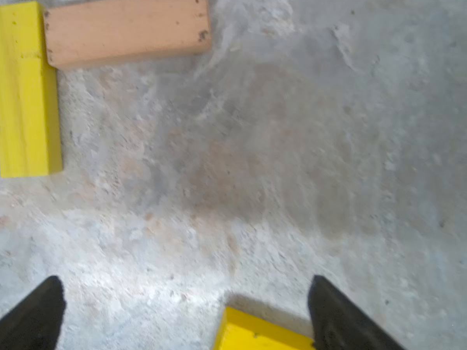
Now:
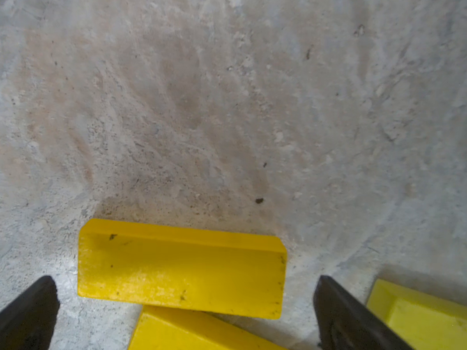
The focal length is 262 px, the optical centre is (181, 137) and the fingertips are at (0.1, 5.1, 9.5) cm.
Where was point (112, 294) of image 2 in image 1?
out of view
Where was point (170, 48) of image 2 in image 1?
[327, 187]
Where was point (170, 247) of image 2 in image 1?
out of view
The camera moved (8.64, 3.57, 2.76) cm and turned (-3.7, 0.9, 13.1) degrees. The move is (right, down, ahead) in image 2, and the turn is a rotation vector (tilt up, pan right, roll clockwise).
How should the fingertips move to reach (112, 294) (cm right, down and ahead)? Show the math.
Match in image 1: out of view, so can't triangulate
Depth by eye ≈ 11.8 cm
Right of the camera ≈ -3.1 cm
Down from the camera ≈ 6.6 cm
Offset = (right, down, depth) − fingertips = (-3.1, 6.6, 11.8) − (0.1, 5.1, 9.5) = (-3.2, 1.5, 2.3) cm
Would closing now pinch that exact spot? no
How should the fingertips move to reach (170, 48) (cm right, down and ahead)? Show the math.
Match in image 1: (327, 187)
Lens distortion: small
With the camera's turn undone = (327, 187) rotated by (3.7, -0.9, -13.1) degrees = (326, 136)
Shift in x = 326 − 170 = 156 px
Pixels from centre = 326 − 181 = 145 px
Depth = (focal length × move right − pixels from centre × move ahead) / shift = (262 × 8.64 − 145 × 2.76) / 156 = (2263.68 − 400.2) / 156 = 1863.48 / 156 = 11.9 cm
Right of the camera ≈ -0.5 cm
Down from the camera ≈ -3.8 cm
Offset = (right, down, depth) − fingertips = (-0.5, -3.8, 11.9) − (0.1, 5.1, 9.5) = (-0.6, -8.9, 2.4) cm
Would closing now pinch that exact spot? no
